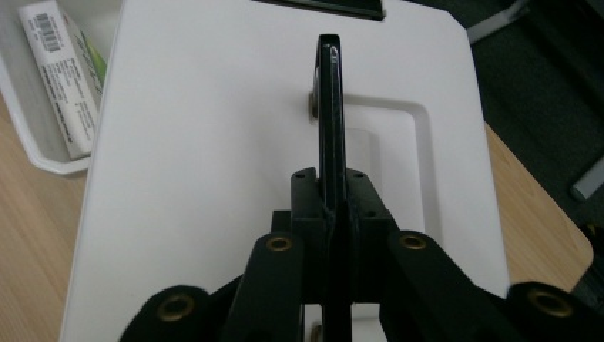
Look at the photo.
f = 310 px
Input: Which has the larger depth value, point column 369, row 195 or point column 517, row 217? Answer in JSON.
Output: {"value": "point column 517, row 217"}
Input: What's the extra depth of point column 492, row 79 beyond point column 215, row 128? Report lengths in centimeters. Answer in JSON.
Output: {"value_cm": 111.0}
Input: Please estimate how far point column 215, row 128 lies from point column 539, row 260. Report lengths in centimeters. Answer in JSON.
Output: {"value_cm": 42.6}
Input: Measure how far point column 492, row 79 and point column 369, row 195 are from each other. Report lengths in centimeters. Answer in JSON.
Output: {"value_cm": 147.4}
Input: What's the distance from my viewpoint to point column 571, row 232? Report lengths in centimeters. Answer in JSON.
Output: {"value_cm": 40.4}
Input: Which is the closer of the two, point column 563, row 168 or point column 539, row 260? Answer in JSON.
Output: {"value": "point column 539, row 260"}
